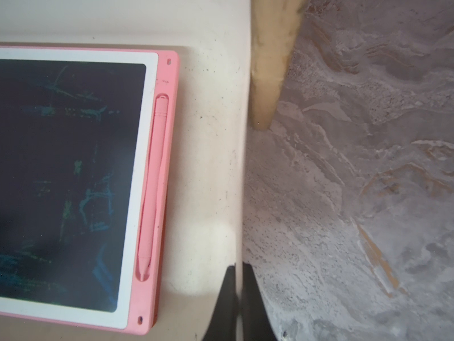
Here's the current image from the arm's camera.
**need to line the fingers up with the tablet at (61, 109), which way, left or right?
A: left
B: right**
A

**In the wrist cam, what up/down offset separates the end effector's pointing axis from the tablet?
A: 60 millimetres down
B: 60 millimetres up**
B

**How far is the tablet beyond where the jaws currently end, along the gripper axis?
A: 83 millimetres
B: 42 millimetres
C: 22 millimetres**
A

